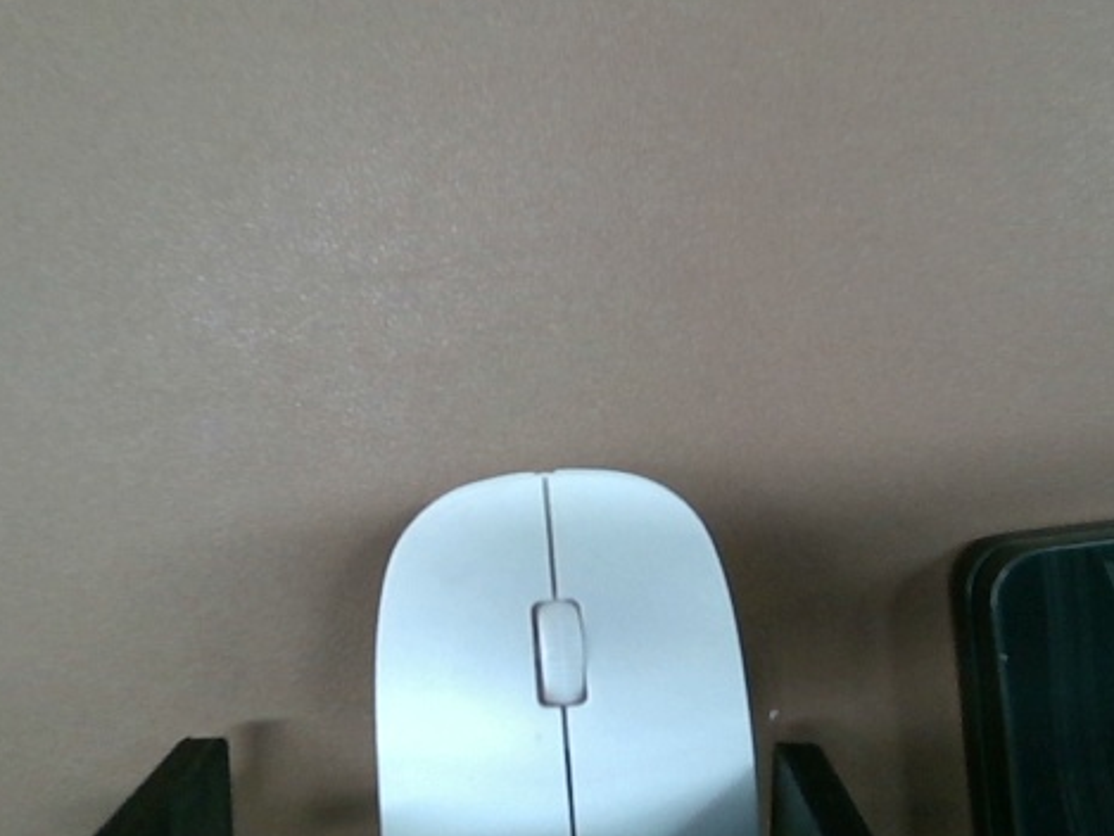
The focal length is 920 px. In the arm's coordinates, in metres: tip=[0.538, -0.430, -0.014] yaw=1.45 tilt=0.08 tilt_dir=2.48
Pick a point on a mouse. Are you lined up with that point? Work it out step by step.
Mouse: pixel (566, 737)
Where the gripper would land: (503, 764)
Error right in the image ≈ 0.011 m
Error up in the image ≈ 0.014 m
Image right, in the arm's axes = (cos(yaw), sin(yaw)) = (cos(1.45), sin(1.45)) = (0.121, 0.993)
Image up, in the arm's axes = (-sin(yaw), cos(yaw)) = (-0.993, 0.121)
Move = error right × image right + error up × image up = 0.011 × (0.121, 0.993) + 0.014 × (-0.993, 0.121) = (-0.013, 0.013) m
Target = tip + move = (0.538, -0.430) + (-0.013, 0.013) = (0.525, -0.417) m
Length of the move = √((-0.013)² + 0.013²) = 0.018 m
Lined up (within 0.02 m)? 0.018 < 0.02, so yes
